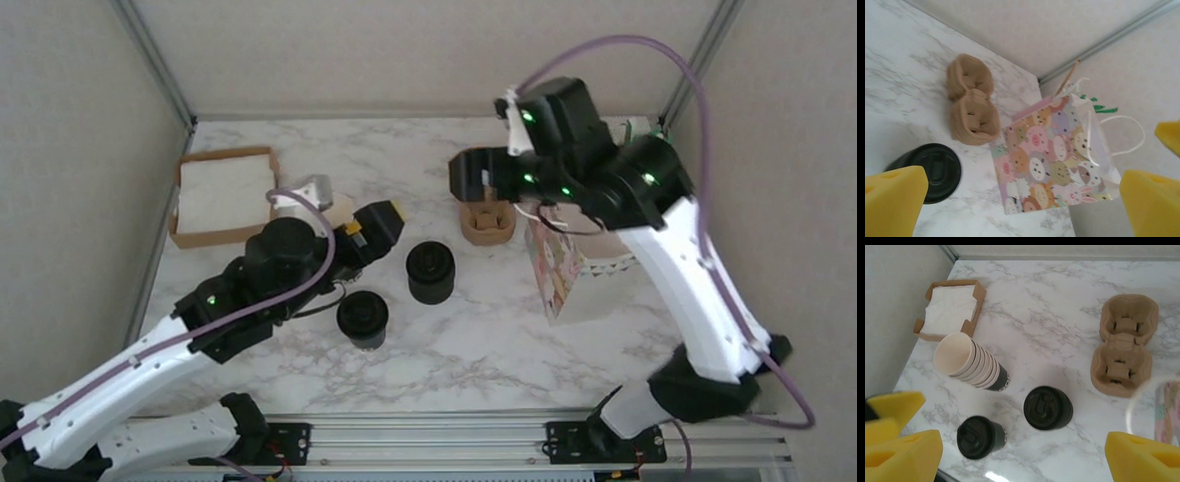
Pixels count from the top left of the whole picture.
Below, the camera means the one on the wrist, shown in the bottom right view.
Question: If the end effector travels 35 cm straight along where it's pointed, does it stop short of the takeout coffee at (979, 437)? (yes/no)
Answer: no

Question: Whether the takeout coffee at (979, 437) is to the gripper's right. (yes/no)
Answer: no

